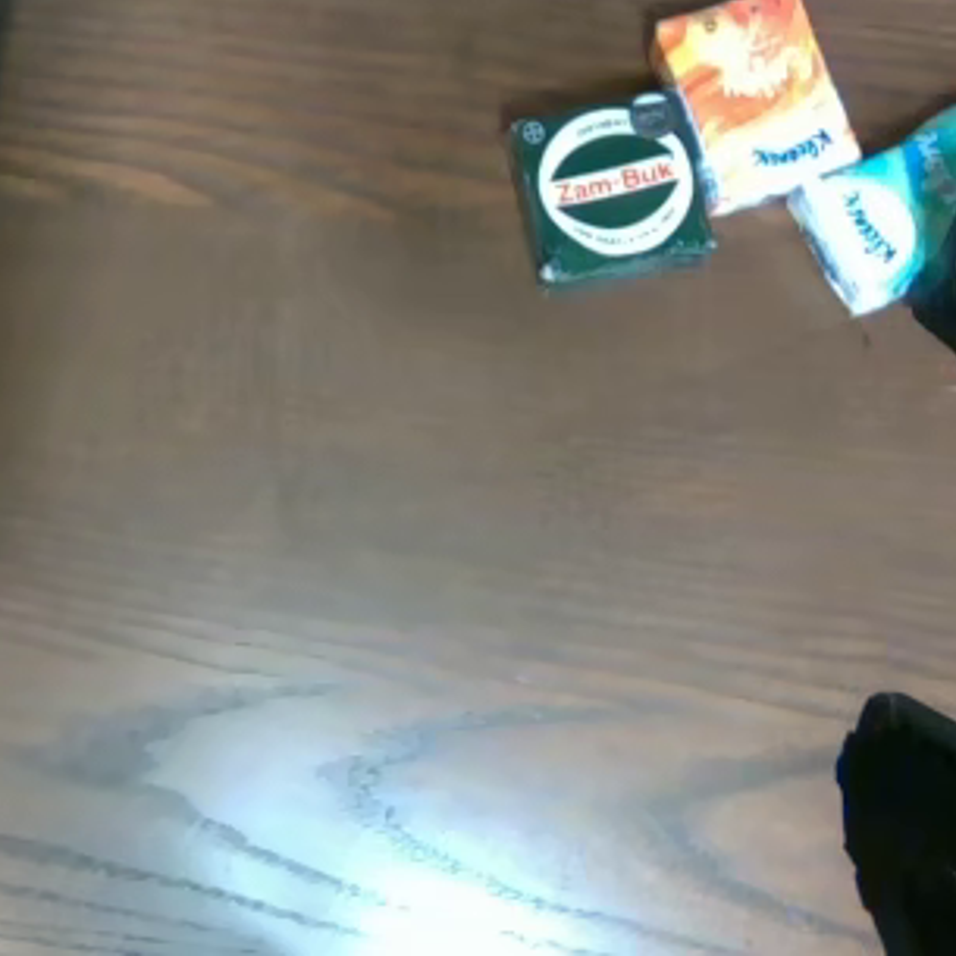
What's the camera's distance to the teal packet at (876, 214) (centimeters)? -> 35.6 cm
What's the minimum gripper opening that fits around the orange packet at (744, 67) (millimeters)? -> 51 mm
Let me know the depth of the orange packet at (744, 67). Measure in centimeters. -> 37.1 cm
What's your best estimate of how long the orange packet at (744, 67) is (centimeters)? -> 7.2 cm
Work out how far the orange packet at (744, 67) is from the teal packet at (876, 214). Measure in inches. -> 2.8 in
